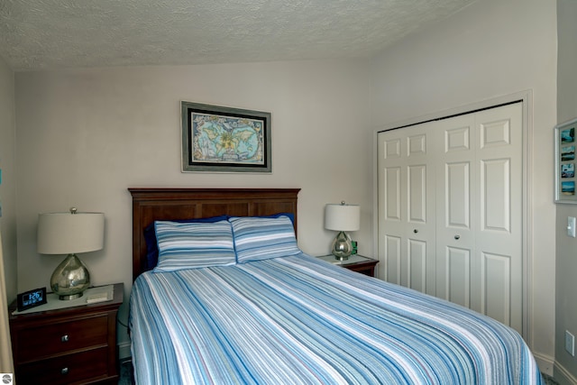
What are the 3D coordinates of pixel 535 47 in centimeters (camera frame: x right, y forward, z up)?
(175, 217, 103)

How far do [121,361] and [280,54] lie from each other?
2903 millimetres

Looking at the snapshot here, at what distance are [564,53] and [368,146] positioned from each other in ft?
6.16

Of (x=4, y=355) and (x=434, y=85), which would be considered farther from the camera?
(x=434, y=85)

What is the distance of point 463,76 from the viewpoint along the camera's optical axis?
104 inches

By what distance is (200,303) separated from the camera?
5.10 feet

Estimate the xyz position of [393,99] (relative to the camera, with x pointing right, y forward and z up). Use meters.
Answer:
(1.13, 3.31, 1.00)

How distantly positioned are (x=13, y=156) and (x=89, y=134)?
466 mm

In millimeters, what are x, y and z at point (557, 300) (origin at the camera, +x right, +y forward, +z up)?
(1804, 2053, -725)

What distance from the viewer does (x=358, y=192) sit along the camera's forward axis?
11.7 feet

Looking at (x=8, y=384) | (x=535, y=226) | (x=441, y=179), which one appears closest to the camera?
(x=8, y=384)

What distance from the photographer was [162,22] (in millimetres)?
1844

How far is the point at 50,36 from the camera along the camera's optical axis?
1.70m

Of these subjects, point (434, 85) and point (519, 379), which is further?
point (434, 85)

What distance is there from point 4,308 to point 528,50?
335 centimetres

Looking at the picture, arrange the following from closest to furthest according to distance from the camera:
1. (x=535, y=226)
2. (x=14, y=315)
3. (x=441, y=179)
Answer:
1. (x=14, y=315)
2. (x=535, y=226)
3. (x=441, y=179)

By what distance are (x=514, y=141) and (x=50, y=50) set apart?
3.20 m

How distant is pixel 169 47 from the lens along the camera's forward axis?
2209 millimetres

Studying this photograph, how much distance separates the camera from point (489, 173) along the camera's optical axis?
2438 millimetres

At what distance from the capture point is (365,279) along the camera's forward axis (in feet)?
6.57

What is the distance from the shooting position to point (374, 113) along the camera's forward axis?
3555mm

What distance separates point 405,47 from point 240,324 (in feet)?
10.2
